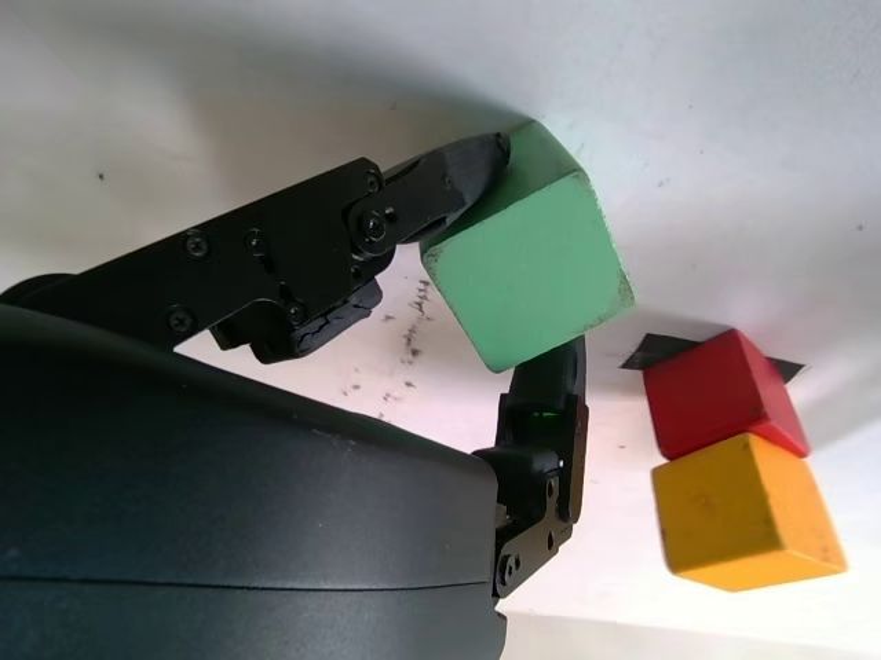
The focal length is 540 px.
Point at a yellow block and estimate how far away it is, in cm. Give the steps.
Pixel: (745, 521)
Opposite edges: (661, 528), (821, 497)
Apparent size = √((821 - 661)² + (528 - 497)²) = 163 px
Physical size ≈ 6.4 cm
Distance from the camera = focal length · physical size / apparent size = 540 · 6.4 / 163 = 21.2 cm
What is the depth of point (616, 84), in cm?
15.9
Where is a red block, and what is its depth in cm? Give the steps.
Pixel: (720, 391)
Opposite edges: (655, 434), (785, 387)
Apparent size = √((785 - 655)² + (434 - 387)²) = 138 px
Physical size ≈ 6.2 cm
Distance from the camera = focal length · physical size / apparent size = 540 · 6.2 / 138 = 24.3 cm
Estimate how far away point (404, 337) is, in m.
0.26
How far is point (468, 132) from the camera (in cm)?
17.3
